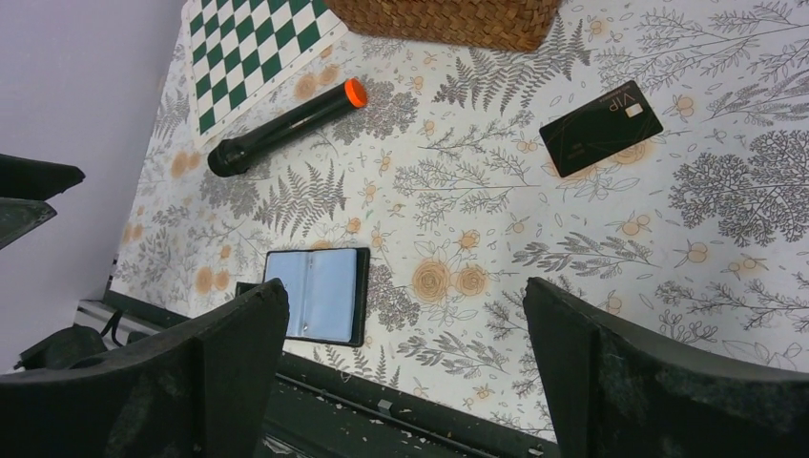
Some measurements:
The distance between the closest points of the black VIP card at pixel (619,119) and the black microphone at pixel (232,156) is 0.203 meters.
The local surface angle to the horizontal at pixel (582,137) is 0°.
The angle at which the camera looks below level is 57°.
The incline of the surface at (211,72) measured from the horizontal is 0°.
